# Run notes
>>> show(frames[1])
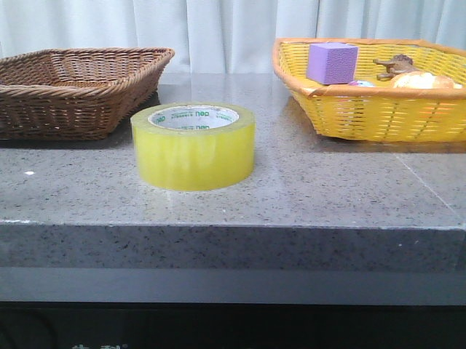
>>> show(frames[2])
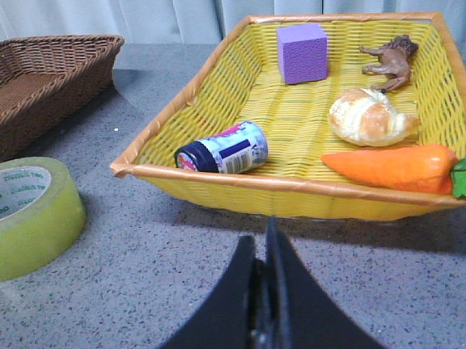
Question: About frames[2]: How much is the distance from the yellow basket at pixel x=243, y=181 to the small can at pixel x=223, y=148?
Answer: 7.3 centimeters

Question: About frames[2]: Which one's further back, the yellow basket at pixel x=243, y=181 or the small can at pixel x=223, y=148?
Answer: the small can

